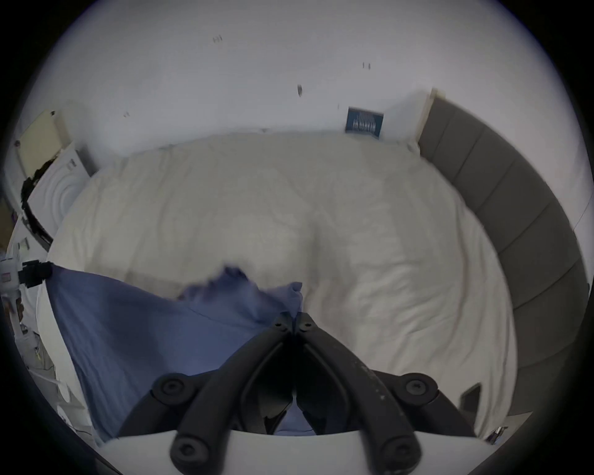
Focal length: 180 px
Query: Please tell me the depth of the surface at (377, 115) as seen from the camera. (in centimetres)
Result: 63.3 centimetres
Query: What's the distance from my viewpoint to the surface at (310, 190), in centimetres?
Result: 41.4 centimetres
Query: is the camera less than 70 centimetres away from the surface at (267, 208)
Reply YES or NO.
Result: YES
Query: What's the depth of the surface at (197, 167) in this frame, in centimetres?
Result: 47.5 centimetres
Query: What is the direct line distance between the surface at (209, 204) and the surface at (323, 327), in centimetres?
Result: 35.5 centimetres
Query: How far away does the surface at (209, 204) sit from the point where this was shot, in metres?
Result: 0.378 metres
